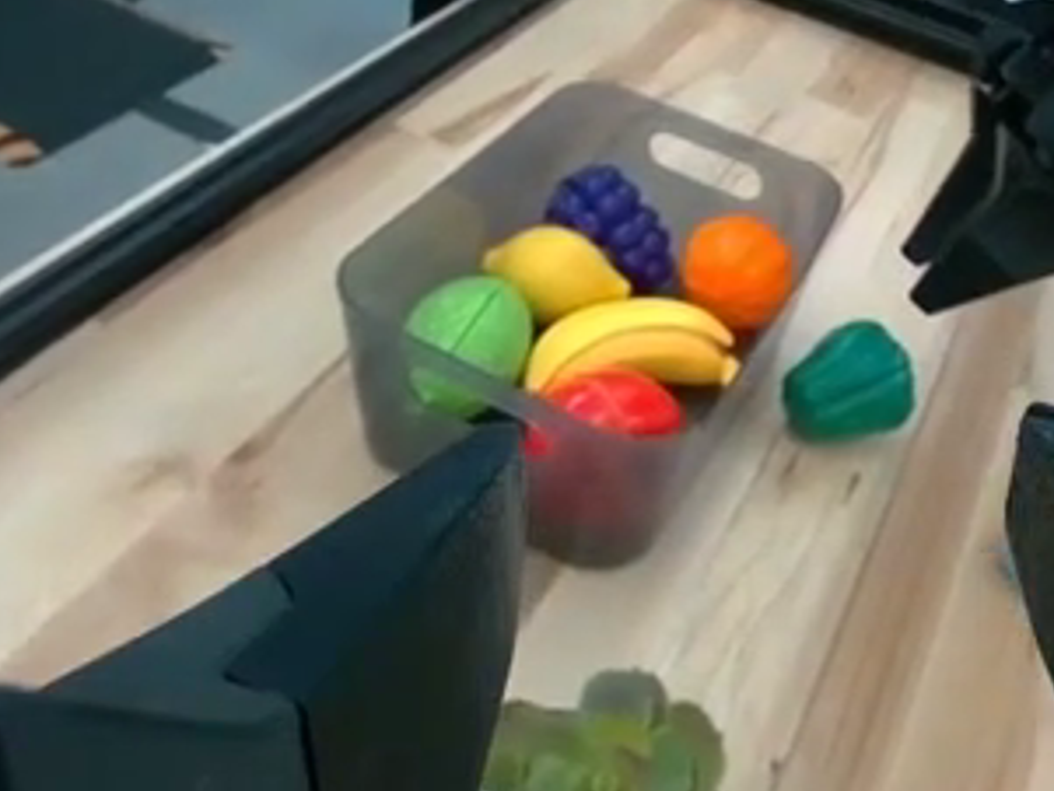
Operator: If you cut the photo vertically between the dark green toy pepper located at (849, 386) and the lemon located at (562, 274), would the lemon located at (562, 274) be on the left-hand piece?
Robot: yes
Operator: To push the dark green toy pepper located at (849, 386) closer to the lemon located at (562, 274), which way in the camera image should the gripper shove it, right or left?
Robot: left
